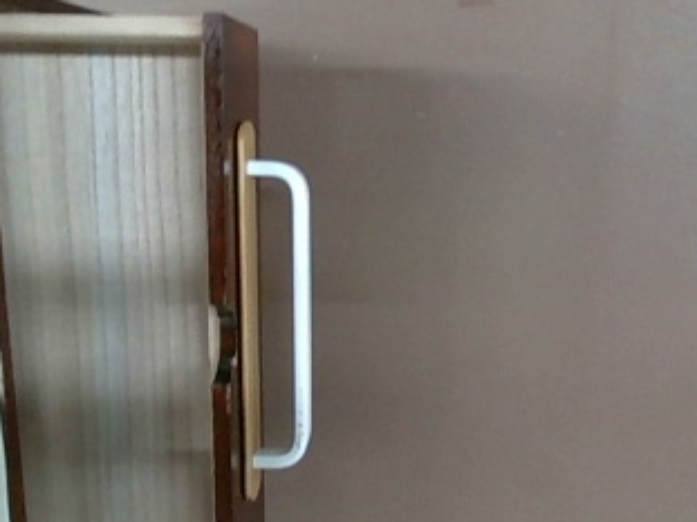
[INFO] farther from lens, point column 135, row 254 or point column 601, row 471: Point column 601, row 471.
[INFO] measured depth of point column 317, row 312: 25 in.
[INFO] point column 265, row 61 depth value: 24 in.
